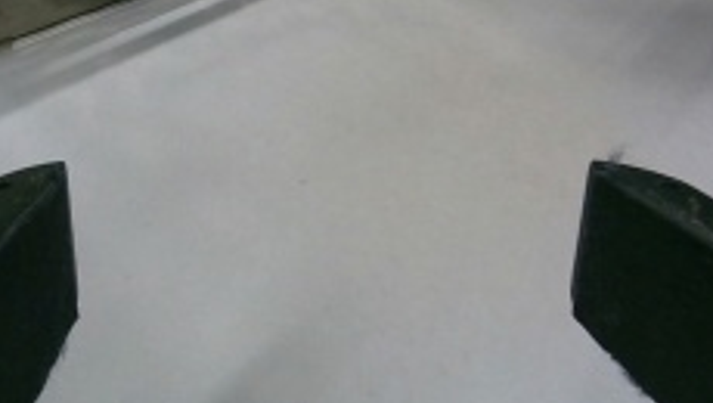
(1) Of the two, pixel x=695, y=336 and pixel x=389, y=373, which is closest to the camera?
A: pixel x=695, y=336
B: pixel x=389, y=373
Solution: A
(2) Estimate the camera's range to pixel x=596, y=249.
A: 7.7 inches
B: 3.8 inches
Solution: B
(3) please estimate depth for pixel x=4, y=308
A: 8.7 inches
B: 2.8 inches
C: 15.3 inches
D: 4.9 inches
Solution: B
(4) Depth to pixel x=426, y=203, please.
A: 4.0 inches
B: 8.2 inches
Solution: B
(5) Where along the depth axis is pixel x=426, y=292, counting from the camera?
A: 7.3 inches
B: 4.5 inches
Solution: A
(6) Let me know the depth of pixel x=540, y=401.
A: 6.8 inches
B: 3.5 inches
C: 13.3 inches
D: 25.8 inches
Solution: A
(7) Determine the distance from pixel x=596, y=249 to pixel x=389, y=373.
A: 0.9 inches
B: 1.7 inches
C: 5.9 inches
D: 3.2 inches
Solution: D
